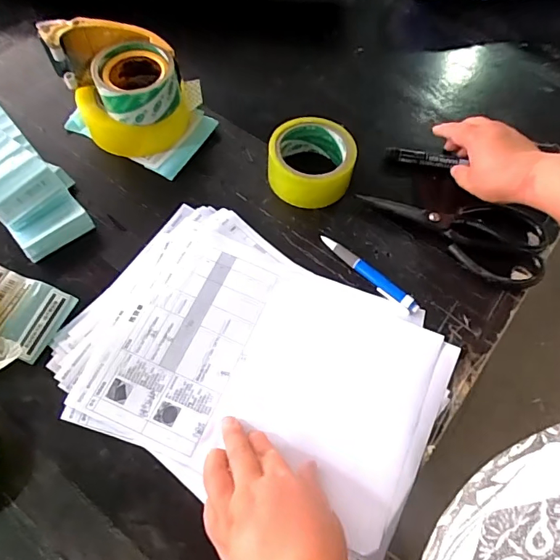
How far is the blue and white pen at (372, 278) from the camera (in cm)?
49.5
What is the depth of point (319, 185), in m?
0.519
